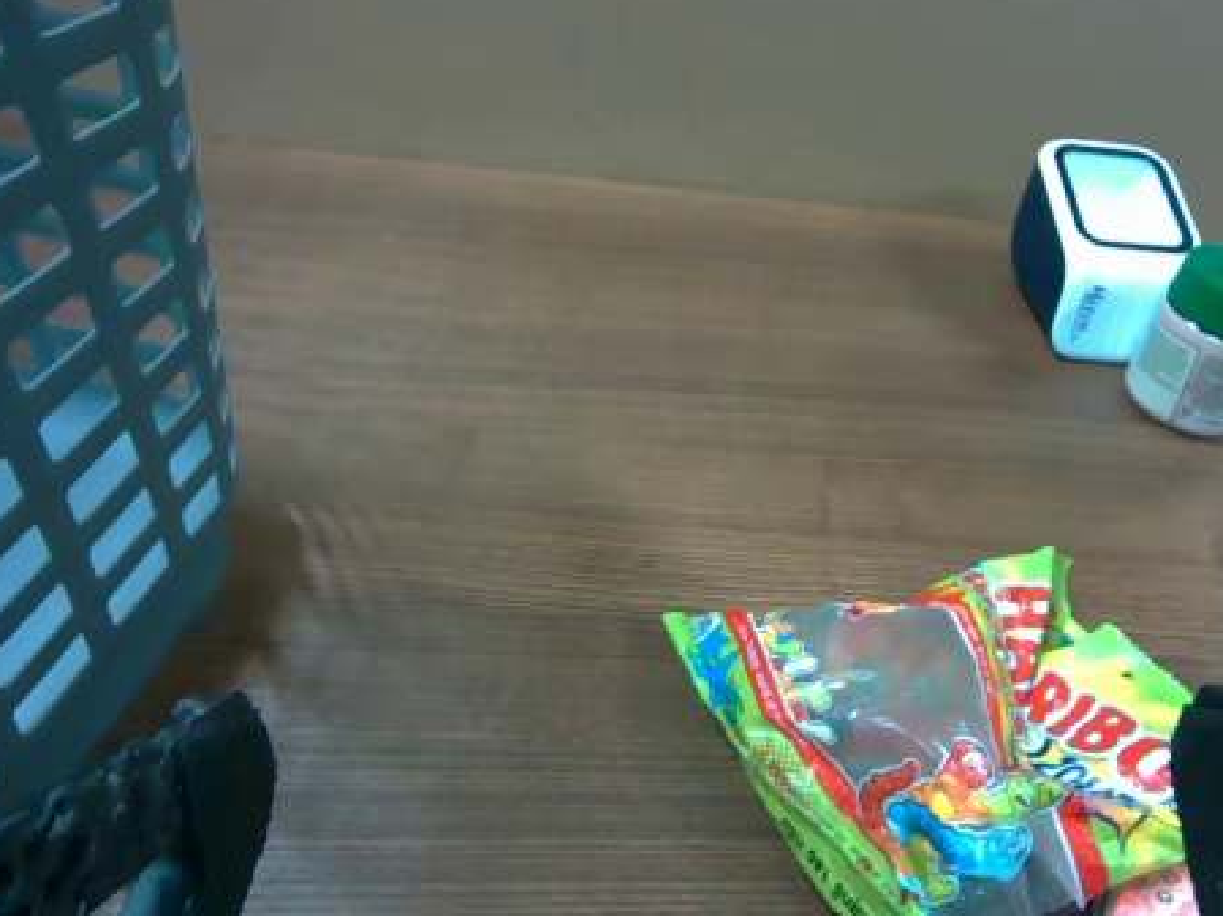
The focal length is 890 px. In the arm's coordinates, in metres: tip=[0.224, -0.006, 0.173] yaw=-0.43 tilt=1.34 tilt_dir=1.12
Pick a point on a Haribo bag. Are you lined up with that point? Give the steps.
Haribo bag: at (947, 727)
Going straight down, the gripper lands: below the picture
Error right in the picture ≈ 0.084 m
Error up in the picture ≈ 0.096 m
Picture right, in the arm's axes = (cos(yaw), sin(yaw)) = (cos(-0.43), sin(-0.43)) = (0.909, -0.417)
Picture up, in the arm's axes = (-sin(yaw), cos(yaw)) = (0.417, 0.909)
Move = error right * picture right + error up * picture up = 0.084 * (0.909, -0.417) + 0.096 * (0.417, 0.909) = (0.116, 0.052) m
Goal = tip + move = (0.224, -0.006) + (0.116, 0.052) = (0.340, 0.046) m
Length of the move = sqrt(0.116^2 + 0.052^2) = 0.127 m
Lined up (within 0.02 m)? 0.127 >= 0.02, so no
